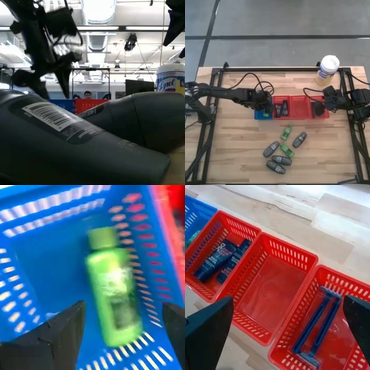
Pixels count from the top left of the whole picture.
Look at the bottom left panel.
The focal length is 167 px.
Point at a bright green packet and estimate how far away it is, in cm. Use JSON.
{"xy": [113, 303], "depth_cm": 13.0}
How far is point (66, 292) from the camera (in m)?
0.14
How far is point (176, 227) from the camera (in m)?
0.16
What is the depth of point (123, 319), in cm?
13.3
